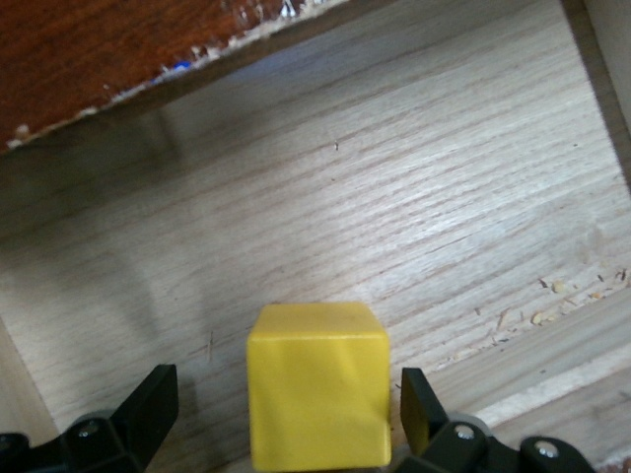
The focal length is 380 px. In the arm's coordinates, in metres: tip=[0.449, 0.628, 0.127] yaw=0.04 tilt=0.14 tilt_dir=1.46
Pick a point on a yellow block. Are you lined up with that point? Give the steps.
Yellow block: pixel (318, 357)
Spot straight below the gripper: (292, 376)
Offset right in the image ≈ 0.011 m
Offset up in the image ≈ 0.018 m
Image right, in the arm's axes = (cos(yaw), sin(yaw)) = (cos(0.04), sin(0.04)) = (0.999, 0.040)
Image up, in the arm's axes = (-sin(yaw), cos(yaw)) = (-0.040, 0.999)
Move = offset right · image right + offset up · image up = 0.011 · (0.999, 0.040) + 0.018 · (-0.040, 0.999) = (0.010, 0.018) m
Target = tip + move = (0.449, 0.628) + (0.010, 0.018) = (0.459, 0.646) m
Distance to move = √(0.010² + 0.018²) = 0.021 m
Lined up (within 0.02 m)? 0.021 ≥ 0.02, so no
